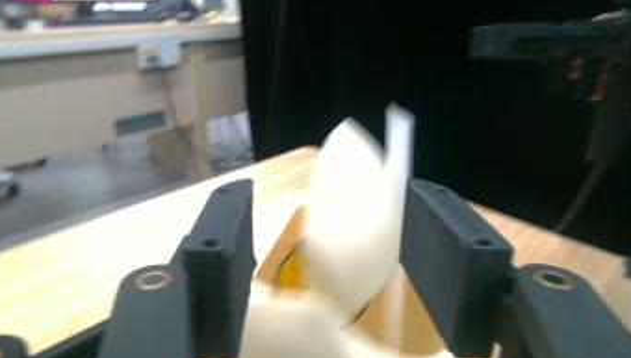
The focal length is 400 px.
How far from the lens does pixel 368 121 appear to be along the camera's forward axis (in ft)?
5.161

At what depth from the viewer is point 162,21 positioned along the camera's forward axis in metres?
1.592

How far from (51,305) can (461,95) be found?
1195 mm

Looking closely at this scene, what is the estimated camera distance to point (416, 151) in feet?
4.766

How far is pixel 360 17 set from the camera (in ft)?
4.790

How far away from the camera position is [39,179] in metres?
1.802

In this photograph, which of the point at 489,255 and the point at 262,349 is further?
the point at 262,349

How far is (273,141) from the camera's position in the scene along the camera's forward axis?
1.623 m

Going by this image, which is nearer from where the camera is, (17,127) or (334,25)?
(17,127)

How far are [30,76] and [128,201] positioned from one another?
0.633 m

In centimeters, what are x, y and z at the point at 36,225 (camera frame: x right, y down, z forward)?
(-108.3, 17.9, 146.7)

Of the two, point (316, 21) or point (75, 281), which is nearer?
point (75, 281)

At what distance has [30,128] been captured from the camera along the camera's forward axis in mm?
1265

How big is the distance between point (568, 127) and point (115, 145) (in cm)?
212.7

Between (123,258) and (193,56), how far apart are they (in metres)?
1.296

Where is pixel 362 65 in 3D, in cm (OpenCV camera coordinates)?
(17.2, -42.0, 151.7)

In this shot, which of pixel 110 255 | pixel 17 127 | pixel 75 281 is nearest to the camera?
pixel 75 281

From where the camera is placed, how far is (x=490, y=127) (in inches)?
48.17

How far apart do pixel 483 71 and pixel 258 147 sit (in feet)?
2.800

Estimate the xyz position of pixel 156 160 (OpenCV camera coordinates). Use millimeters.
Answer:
(-839, -98, 2065)

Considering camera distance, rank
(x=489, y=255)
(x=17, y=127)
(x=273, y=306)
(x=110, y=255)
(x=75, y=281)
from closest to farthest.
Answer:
(x=489, y=255) < (x=273, y=306) < (x=75, y=281) < (x=110, y=255) < (x=17, y=127)

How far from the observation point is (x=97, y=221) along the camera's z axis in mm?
509

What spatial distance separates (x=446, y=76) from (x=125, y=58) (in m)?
1.097
